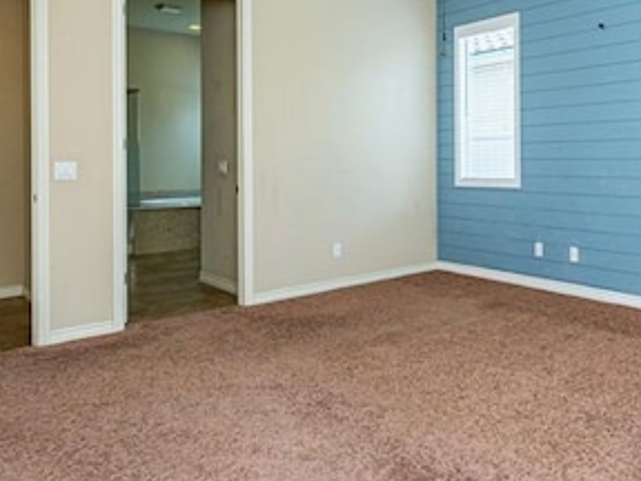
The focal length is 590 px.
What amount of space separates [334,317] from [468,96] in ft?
8.63

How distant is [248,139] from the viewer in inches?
196

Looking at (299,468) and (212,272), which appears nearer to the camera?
(299,468)

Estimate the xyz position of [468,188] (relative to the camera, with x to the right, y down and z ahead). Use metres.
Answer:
(1.49, -0.52, 5.71)

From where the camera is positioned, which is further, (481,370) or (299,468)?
(481,370)

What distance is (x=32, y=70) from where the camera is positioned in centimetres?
416

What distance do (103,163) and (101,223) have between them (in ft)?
1.32

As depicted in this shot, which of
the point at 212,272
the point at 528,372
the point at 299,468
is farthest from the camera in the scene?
the point at 212,272

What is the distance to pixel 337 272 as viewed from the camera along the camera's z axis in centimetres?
557

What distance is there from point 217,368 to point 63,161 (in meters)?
1.74

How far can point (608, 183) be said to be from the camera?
4.36 metres

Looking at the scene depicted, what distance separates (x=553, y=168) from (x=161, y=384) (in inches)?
132

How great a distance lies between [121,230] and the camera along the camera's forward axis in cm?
453

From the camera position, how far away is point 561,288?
4837mm

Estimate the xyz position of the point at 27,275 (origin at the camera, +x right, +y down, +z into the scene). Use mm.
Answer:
(-2475, 235, 6124)

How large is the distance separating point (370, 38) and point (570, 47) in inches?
75.1

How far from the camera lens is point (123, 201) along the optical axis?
4.50 m

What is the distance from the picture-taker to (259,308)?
4985mm

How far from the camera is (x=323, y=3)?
5175mm

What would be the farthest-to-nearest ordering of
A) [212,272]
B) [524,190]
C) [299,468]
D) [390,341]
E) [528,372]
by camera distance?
1. [212,272]
2. [524,190]
3. [390,341]
4. [528,372]
5. [299,468]

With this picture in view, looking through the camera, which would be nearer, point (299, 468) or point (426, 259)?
point (299, 468)

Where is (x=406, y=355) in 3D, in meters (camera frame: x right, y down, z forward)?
(0.55, 0.67, 3.66)

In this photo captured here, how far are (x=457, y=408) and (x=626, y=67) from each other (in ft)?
9.82
